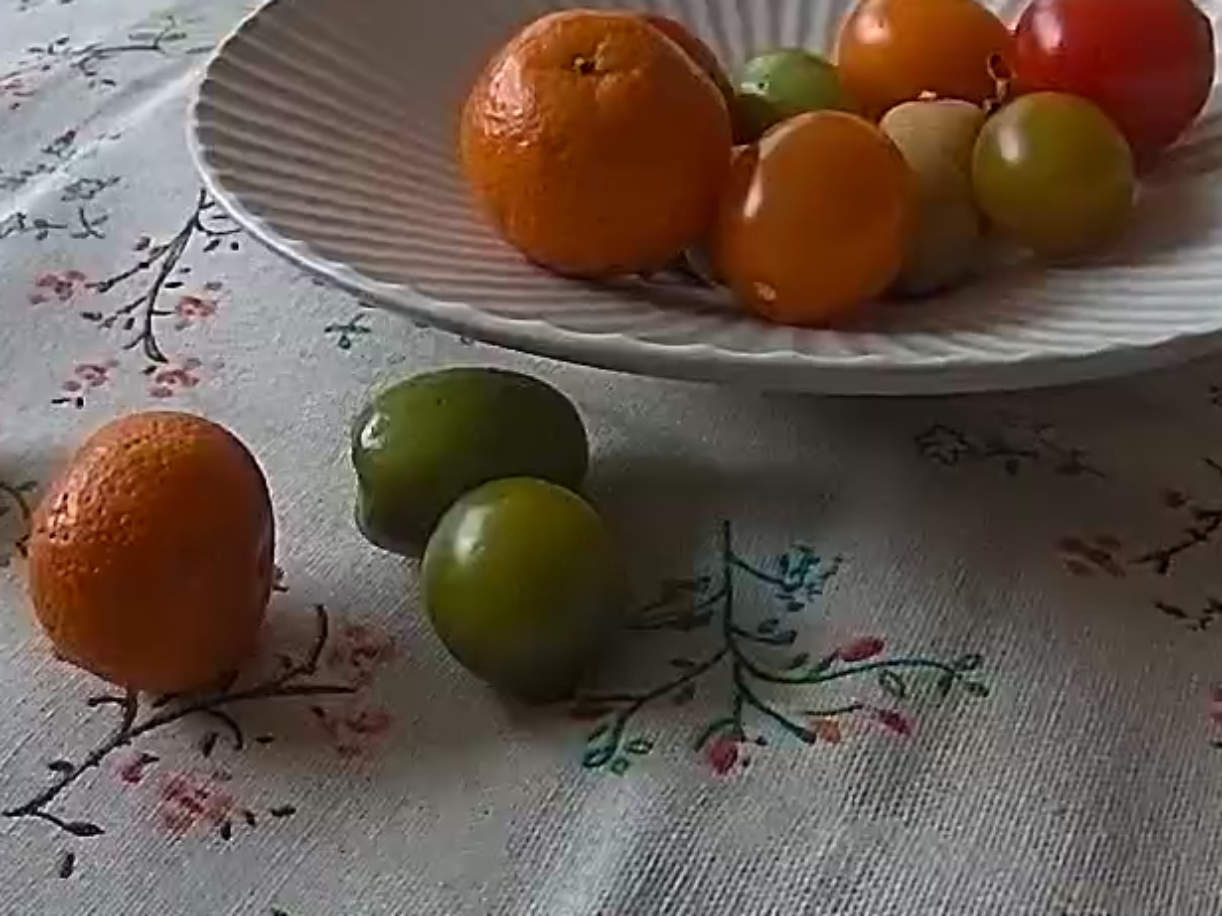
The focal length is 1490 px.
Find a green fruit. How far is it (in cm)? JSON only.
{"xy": [438, 434], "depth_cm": 19.3}
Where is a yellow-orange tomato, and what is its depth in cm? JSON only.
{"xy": [813, 237], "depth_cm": 20.6}
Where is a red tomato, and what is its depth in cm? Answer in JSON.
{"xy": [1123, 38], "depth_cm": 22.9}
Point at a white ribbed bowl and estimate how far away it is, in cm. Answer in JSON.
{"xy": [328, 102], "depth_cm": 24.7}
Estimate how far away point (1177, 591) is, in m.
0.197
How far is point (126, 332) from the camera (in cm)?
25.4
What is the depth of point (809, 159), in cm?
20.6
